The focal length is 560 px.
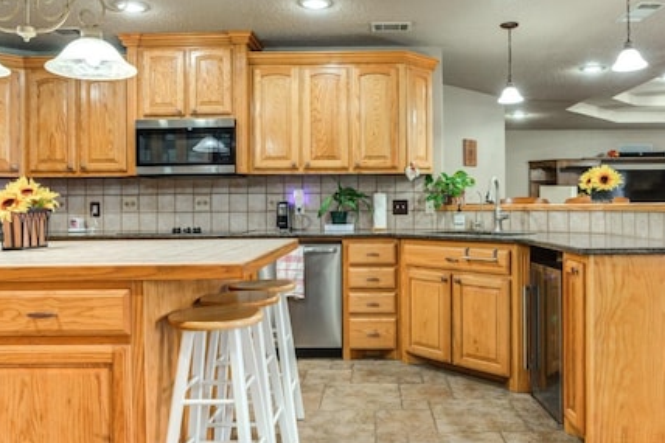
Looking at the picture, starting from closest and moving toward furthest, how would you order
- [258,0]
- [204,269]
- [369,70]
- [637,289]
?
[204,269], [637,289], [258,0], [369,70]

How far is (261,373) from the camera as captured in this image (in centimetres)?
206

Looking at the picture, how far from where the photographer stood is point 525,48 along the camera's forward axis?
4585 mm

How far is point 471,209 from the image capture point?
4153 mm

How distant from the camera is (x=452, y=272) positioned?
3.45 meters

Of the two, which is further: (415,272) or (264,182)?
(264,182)

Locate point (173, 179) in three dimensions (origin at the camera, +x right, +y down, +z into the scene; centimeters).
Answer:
(-127, -34, 459)

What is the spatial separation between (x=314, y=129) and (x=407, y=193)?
93cm

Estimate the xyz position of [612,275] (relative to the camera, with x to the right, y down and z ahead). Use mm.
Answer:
(1162, 225, 2260)

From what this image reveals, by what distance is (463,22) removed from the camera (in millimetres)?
3895

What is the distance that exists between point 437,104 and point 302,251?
1693 millimetres

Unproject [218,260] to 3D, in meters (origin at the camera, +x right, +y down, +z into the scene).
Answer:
(-0.34, 0.12, 1.74)

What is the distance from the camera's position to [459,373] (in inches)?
138

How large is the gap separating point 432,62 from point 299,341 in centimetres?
232

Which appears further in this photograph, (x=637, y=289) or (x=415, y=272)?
(x=415, y=272)

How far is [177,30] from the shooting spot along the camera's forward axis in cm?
410

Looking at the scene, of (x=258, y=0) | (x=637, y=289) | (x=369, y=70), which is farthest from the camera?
(x=369, y=70)

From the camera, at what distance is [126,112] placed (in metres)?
4.26

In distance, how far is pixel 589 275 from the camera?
2264 mm

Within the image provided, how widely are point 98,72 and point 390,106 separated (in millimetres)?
2240

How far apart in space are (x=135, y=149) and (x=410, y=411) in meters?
2.72

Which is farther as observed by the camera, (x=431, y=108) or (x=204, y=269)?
(x=431, y=108)

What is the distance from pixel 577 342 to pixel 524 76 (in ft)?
13.0
